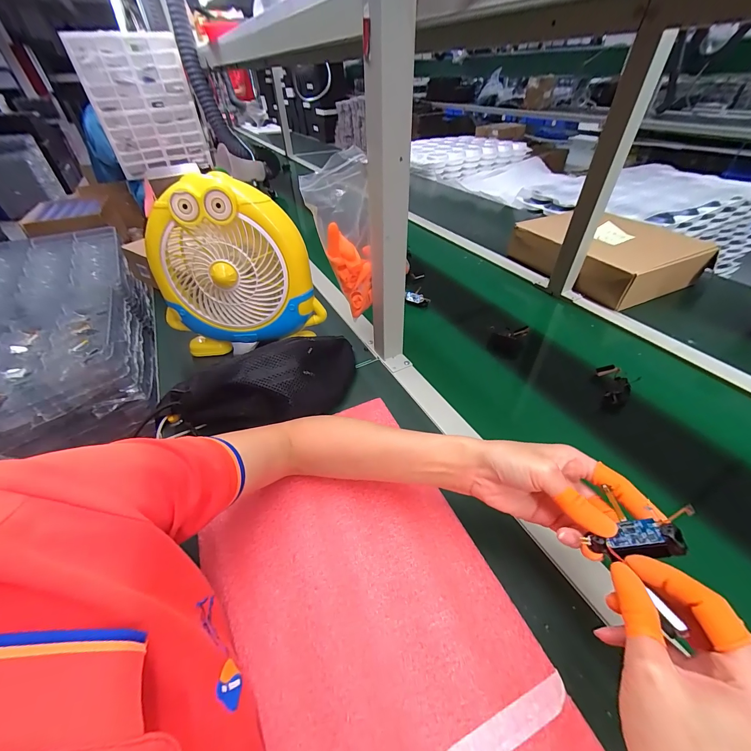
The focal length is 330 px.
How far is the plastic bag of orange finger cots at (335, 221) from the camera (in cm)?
48.1
